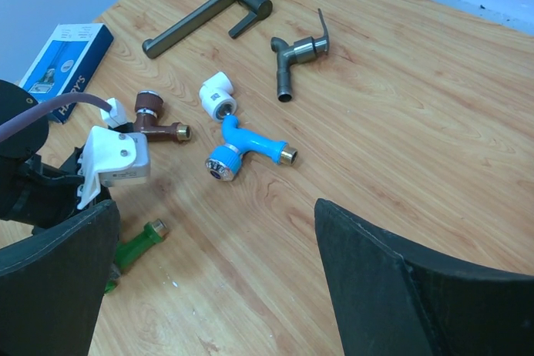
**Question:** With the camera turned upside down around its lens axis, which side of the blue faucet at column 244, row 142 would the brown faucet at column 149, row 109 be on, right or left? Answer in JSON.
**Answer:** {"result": "right"}

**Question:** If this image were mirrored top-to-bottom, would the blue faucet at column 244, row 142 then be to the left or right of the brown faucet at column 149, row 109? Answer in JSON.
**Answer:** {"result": "right"}

